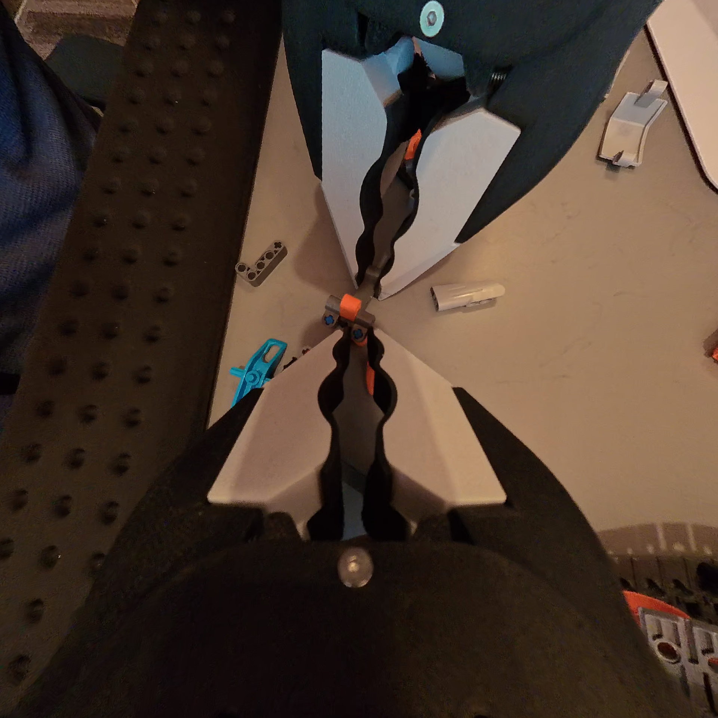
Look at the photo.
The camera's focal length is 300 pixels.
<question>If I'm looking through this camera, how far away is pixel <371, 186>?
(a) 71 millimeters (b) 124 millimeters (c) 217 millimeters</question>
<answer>b</answer>
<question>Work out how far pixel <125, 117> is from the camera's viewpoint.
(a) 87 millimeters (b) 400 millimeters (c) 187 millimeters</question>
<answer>c</answer>
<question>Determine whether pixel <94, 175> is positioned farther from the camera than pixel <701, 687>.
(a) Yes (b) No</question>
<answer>a</answer>
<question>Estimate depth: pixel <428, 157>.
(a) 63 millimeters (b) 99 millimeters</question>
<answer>b</answer>
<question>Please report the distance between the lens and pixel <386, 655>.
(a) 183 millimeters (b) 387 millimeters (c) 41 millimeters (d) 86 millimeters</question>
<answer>c</answer>
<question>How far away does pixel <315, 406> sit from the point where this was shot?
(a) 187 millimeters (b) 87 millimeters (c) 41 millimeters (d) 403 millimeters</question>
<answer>b</answer>
